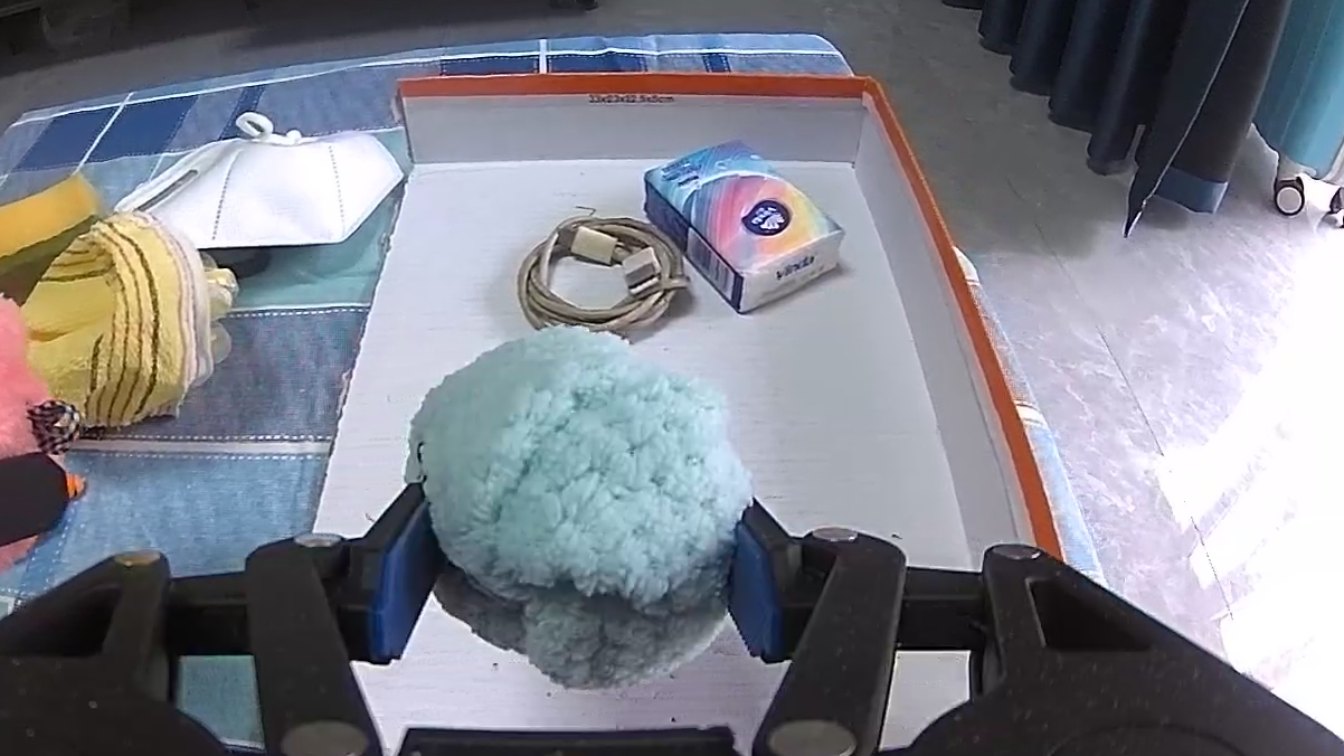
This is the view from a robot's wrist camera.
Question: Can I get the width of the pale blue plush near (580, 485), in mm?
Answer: Something like 43 mm.

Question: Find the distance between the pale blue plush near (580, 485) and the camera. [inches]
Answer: Around 4 in.

